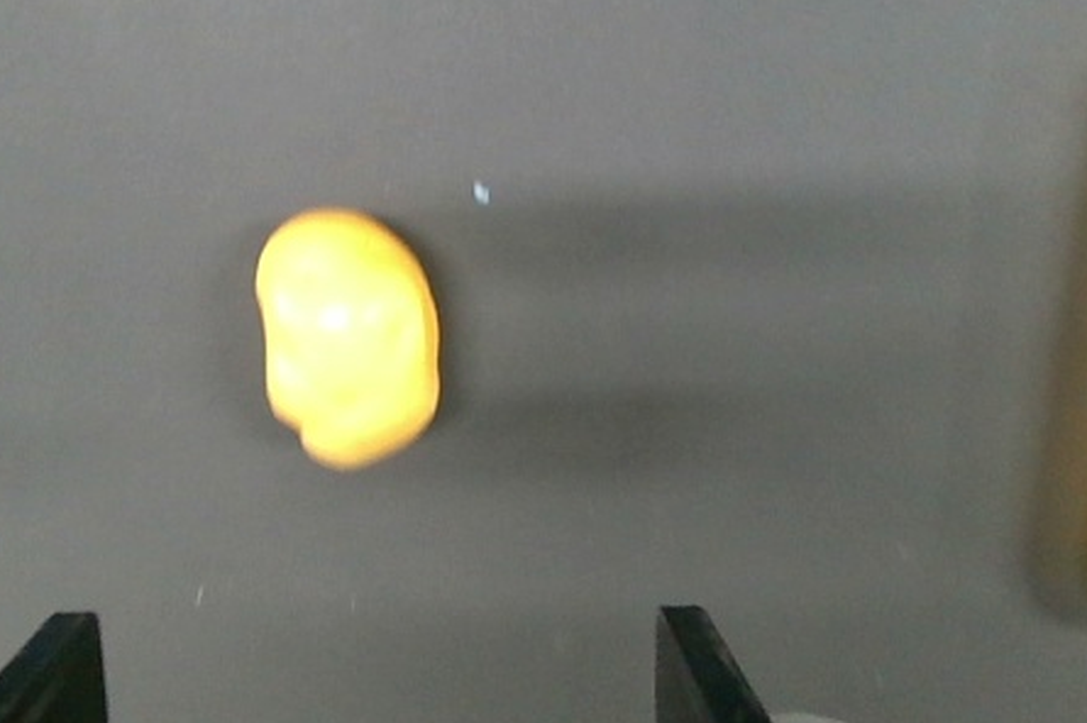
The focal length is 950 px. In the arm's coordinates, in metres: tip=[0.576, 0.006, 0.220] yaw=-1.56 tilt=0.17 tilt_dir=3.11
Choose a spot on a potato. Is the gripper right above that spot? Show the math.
Potato: pixel (350, 338)
Spot straight below the gripper: (416, 356)
Gap right in the image ~ -0.022 m
Gap up in the image ~ 0.009 m
Image right, in the arm's axes = (cos(yaw), sin(yaw)) = (cos(-1.56), sin(-1.56)) = (0.011, -1.000)
Image up, in the arm's axes = (-sin(yaw), cos(yaw)) = (1.000, 0.011)
Move = gap right * image right + gap up * image up = -0.022 * (0.011, -1.000) + 0.009 * (1.000, 0.011) = (0.009, 0.022) m
New position = tip + move = (0.576, 0.006) + (0.009, 0.022) = (0.585, 0.028) m
Distance to move = sqrt(0.009**2 + 0.022**2) = 0.024 m
Lined up (within 0.02 m)? 0.024 >= 0.02, so no
